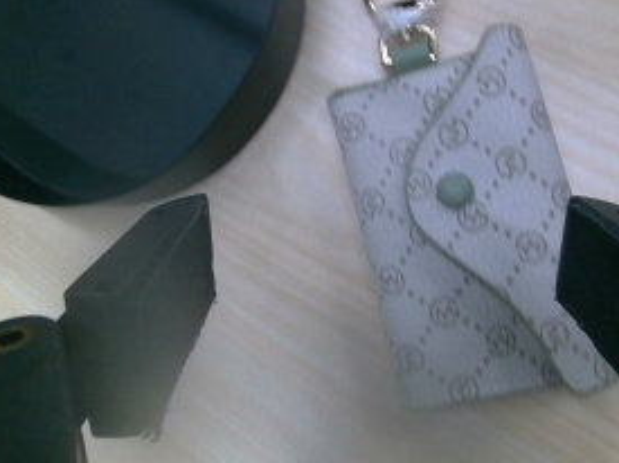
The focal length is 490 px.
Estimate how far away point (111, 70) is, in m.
0.188
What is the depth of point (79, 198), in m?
0.178
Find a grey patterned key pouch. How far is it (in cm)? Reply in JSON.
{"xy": [442, 129], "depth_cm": 14.0}
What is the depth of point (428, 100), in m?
0.148
